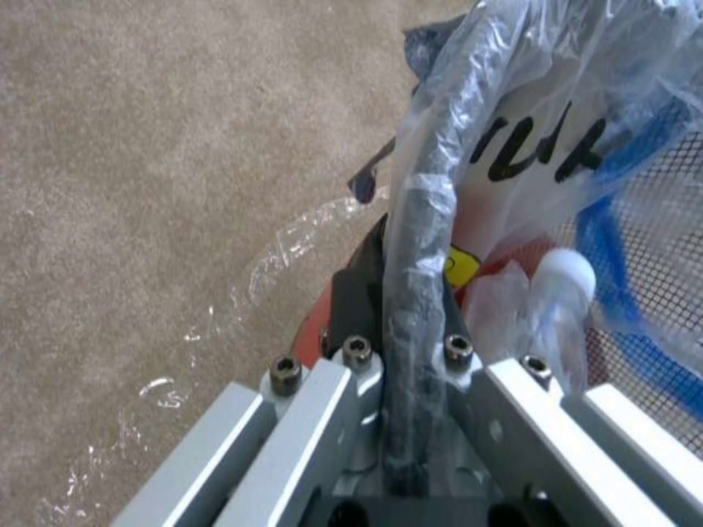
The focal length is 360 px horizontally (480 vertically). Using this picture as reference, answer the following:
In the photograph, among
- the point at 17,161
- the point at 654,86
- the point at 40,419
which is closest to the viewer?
the point at 654,86

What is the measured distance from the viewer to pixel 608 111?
13.9 cm

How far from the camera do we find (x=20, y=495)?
1.016ft

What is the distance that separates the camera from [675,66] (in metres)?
0.13

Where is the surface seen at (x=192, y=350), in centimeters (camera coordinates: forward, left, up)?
(40.1, 17.8, -7.5)

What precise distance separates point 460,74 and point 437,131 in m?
0.02

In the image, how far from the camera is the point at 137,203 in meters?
0.44

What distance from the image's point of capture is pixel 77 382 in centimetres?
35.2

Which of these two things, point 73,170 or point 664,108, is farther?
point 73,170

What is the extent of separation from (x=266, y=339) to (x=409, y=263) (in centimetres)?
36.7

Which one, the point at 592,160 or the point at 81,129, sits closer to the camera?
the point at 592,160

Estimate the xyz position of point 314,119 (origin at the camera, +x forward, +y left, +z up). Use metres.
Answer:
(0.587, 0.059, 0.176)

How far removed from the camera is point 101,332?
0.38 metres

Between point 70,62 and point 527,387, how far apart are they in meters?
0.60

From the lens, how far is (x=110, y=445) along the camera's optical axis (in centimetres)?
34.5

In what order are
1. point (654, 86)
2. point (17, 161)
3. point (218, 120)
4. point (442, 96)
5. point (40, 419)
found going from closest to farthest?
point (442, 96)
point (654, 86)
point (40, 419)
point (17, 161)
point (218, 120)

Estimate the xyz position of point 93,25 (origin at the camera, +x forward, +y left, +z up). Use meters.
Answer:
(0.496, 0.359, 0.248)

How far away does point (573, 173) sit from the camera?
0.514 feet

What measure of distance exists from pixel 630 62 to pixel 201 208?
17.56 inches

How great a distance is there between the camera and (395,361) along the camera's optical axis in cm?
9.4

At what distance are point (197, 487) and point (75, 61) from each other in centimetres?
57.1

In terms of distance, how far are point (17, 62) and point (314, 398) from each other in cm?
57.9
